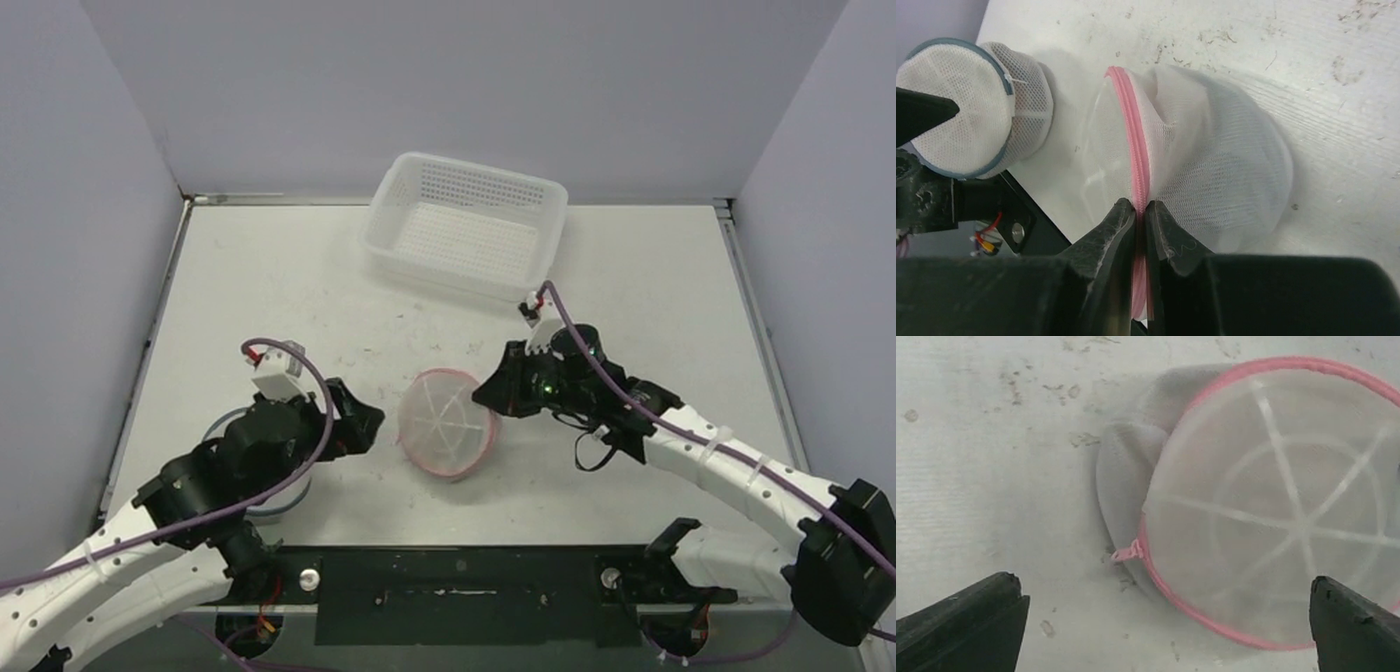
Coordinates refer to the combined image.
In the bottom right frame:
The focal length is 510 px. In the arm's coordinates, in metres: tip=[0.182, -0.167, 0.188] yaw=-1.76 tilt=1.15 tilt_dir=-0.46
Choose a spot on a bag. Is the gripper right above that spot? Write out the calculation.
Bag: at (1291, 503)
Going straight down, the gripper lands at: (1015, 602)
Error right in the image ≈ 0.096 m
Error up in the image ≈ 0.047 m
Image right, in the arm's axes = (cos(yaw), sin(yaw)) = (cos(-1.76), sin(-1.76)) = (-0.188, -0.982)
Image up, in the arm's axes = (-sin(yaw), cos(yaw)) = (0.982, -0.188)
Move = error right * image right + error up * image up = 0.096 * (-0.188, -0.982) + 0.047 * (0.982, -0.188) = (0.028, -0.103) m
Goal = tip + move = (0.182, -0.167) + (0.028, -0.103) = (0.210, -0.270) m
Length of the move = sqrt(0.028^2 + (-0.103)^2) = 0.107 m
Lined up (within 0.02 m)? 0.107 >= 0.02, so no
